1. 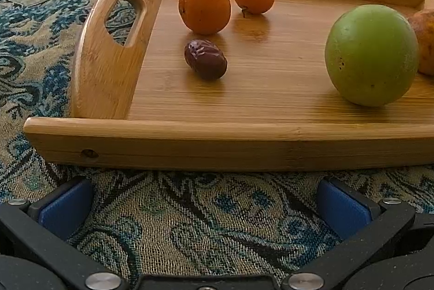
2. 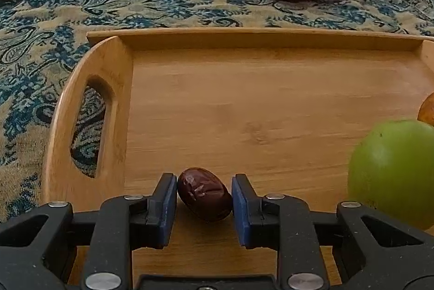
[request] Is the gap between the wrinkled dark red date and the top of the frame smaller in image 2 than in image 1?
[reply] No.
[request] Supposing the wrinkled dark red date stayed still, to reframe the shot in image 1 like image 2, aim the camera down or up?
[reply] Up.
